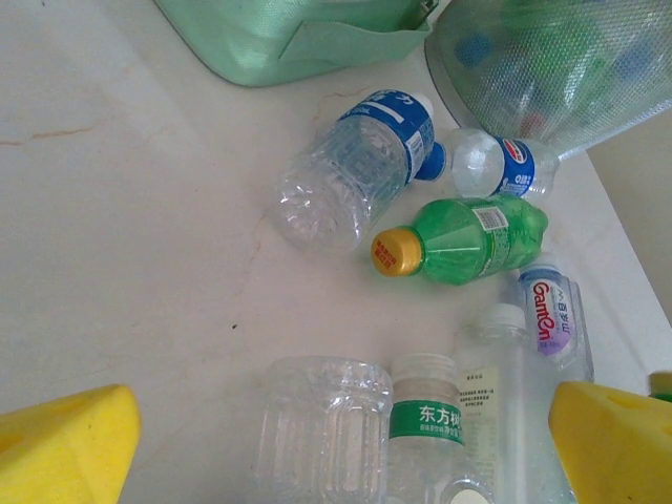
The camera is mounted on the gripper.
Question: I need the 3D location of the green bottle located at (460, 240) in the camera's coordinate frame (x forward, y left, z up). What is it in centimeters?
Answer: [26.3, -7.9, 0.7]

